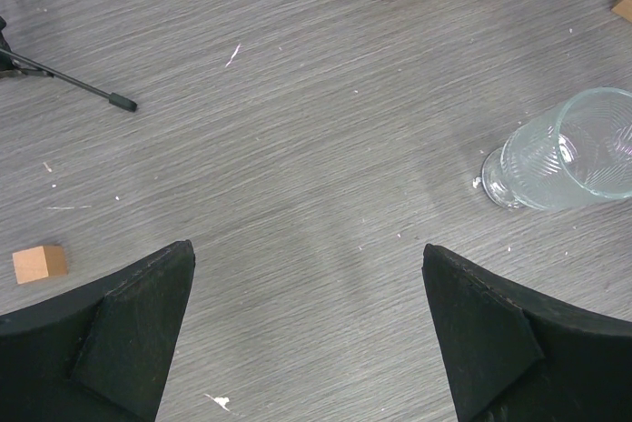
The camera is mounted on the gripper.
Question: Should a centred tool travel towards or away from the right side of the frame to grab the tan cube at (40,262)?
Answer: Away from

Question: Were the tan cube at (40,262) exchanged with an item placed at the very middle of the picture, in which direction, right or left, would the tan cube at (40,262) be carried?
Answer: Right

